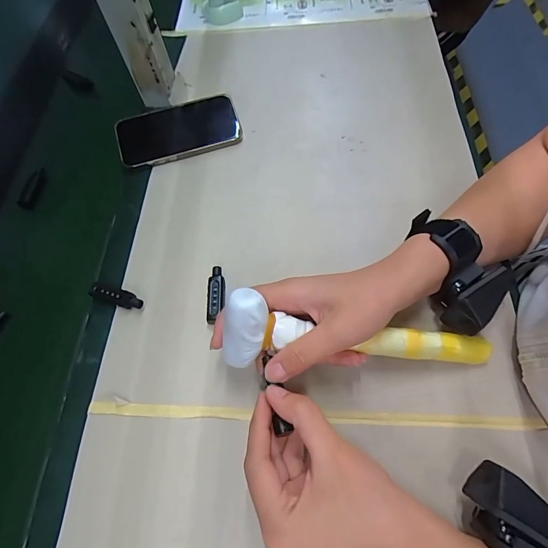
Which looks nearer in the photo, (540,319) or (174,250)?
(540,319)

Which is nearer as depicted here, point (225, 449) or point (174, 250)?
point (225, 449)

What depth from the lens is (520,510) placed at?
210 millimetres

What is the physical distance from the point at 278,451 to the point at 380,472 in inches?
2.78

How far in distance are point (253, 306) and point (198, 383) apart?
11.2 centimetres

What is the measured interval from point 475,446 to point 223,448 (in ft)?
0.646

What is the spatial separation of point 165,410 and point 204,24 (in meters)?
0.580

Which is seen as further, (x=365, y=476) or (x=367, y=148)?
(x=367, y=148)

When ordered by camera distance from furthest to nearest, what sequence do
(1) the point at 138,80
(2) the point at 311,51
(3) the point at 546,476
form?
(2) the point at 311,51
(1) the point at 138,80
(3) the point at 546,476

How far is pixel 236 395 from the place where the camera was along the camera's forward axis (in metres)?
0.302

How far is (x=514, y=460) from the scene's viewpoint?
266 millimetres

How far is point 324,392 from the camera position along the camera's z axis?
11.67 inches

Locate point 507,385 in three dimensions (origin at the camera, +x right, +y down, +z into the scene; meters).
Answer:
(0.192, 0.092, 0.290)

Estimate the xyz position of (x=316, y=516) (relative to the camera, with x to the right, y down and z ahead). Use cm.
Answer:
(2.3, 13.3, 19.4)

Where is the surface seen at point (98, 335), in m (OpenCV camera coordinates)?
(-0.167, 0.058, 0.335)

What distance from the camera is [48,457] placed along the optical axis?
0.985ft

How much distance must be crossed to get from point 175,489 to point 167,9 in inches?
38.44

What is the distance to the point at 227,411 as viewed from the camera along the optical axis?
0.976ft

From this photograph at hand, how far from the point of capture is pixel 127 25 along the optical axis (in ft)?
1.242

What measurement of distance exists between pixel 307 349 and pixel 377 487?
0.090m

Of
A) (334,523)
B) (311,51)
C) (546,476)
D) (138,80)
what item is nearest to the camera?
(334,523)

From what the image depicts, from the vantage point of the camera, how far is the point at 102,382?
31.3 centimetres

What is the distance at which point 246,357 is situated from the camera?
0.264 metres
